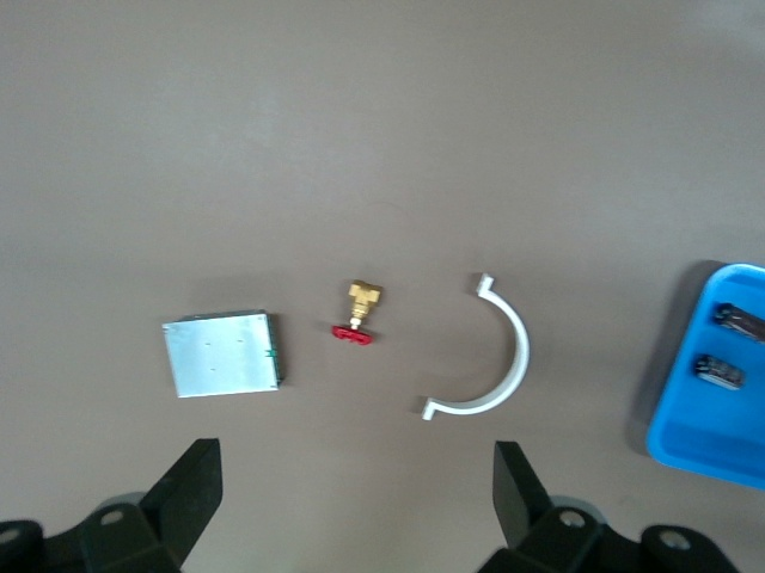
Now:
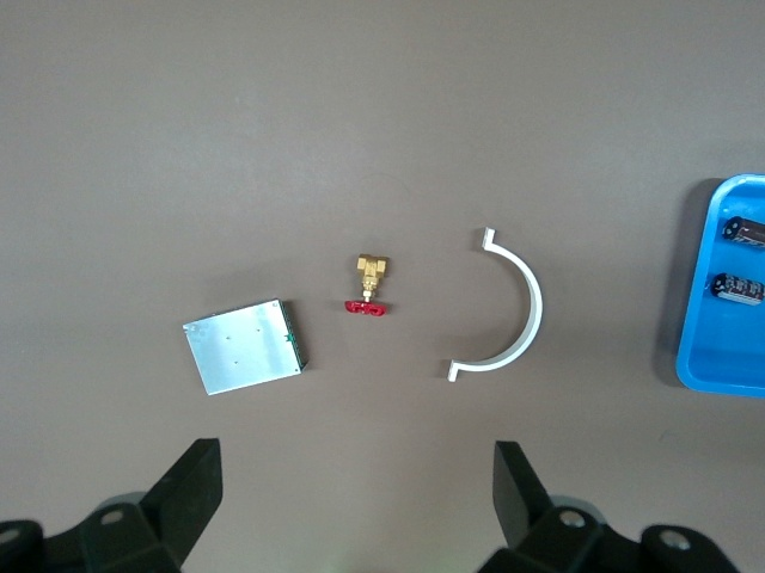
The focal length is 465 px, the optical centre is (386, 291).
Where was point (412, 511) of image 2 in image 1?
[367, 540]
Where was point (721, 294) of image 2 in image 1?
[701, 374]
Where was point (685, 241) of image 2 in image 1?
[676, 317]
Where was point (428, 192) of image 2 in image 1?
[432, 229]
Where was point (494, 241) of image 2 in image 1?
[490, 289]
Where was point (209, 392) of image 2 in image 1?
[180, 394]
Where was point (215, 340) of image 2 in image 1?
[195, 344]
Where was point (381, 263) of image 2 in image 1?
[374, 292]
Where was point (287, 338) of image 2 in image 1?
[268, 353]
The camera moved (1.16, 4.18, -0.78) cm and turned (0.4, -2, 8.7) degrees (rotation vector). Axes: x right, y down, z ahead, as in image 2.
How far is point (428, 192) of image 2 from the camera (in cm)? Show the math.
Match in image 1: (432, 229)
Lens distortion: small
Without the rotation = (432, 229) rotated by (-0.4, 2, -8.7) degrees = (439, 225)
Parallax in y = 225 − 192 = 33 px
Pixels from centre = 225 − 291 = -66 px
Depth = (focal length × move down − pixels from centre × move ahead) / parallax = (465 × 4.18 − (-66) × (-0.78)) / 33 = (1943.7 − 51.48) / 33 = 1892.22 / 33 = 57.3 cm
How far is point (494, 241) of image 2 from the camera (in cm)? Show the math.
Match in image 1: (490, 289)
Lens distortion: small
Without the rotation = (490, 289) rotated by (-0.4, 2, -8.7) degrees = (506, 275)
Parallax in y = 275 − 241 = 34 px
Pixels from centre = 275 − 291 = -16 px
Depth = (focal length × move down − pixels from centre × move ahead) / parallax = (465 × 4.18 − (-16) × (-0.78)) / 34 = (1943.7 − 12.48) / 34 = 1931.22 / 34 = 56.8 cm
